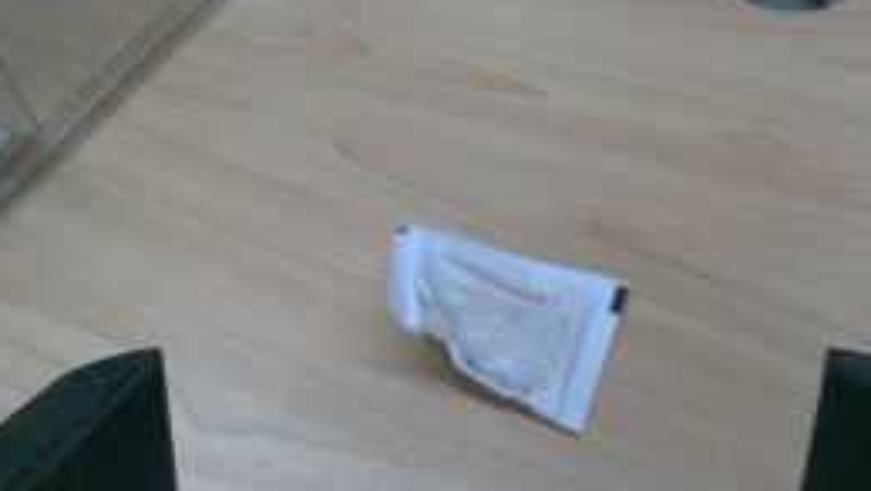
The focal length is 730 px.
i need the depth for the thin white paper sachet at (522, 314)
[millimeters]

approx. 201 millimeters

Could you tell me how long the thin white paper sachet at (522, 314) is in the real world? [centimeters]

approx. 6.1 centimeters

